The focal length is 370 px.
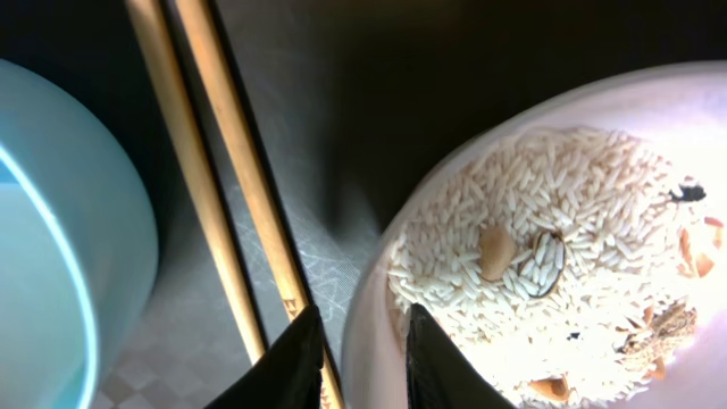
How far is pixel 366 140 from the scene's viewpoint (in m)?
0.109

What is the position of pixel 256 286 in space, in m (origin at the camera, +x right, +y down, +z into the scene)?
(-0.035, 0.029, 0.125)

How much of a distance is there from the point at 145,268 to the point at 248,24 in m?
0.077

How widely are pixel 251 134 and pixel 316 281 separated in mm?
52

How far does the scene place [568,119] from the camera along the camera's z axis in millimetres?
97

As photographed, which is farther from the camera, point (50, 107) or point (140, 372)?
point (140, 372)

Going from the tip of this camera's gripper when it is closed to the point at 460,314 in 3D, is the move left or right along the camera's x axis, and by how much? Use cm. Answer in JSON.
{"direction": "right", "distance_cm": 3.0}

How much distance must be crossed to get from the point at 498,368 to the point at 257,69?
11.4cm

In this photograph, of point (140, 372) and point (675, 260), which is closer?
point (675, 260)

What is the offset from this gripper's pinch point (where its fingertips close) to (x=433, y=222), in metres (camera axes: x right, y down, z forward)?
(0.021, -0.029, 0.010)

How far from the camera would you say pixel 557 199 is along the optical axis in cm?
10.1

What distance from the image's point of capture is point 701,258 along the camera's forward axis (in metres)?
0.104

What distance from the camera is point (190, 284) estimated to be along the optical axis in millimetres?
126

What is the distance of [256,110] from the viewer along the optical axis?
0.354ft

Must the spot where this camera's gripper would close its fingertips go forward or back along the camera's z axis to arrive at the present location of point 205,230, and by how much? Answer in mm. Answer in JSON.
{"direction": "forward", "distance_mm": 22}

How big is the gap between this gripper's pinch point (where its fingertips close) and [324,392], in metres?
0.052

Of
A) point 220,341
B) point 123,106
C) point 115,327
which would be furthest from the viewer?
point 220,341

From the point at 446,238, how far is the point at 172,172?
0.086 m

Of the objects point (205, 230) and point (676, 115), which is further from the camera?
point (205, 230)

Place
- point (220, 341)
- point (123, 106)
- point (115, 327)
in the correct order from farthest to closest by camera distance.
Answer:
point (220, 341), point (123, 106), point (115, 327)

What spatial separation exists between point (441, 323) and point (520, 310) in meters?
0.023

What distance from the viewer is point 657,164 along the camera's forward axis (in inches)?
3.92

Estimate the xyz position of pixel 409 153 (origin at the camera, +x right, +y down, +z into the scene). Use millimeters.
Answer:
(15, -15, 110)

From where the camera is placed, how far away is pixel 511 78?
0.103 meters

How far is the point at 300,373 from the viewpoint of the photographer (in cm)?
7.3

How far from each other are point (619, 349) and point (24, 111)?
17.0 cm

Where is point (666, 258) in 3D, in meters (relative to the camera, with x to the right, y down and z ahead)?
(0.087, 0.016, 0.104)
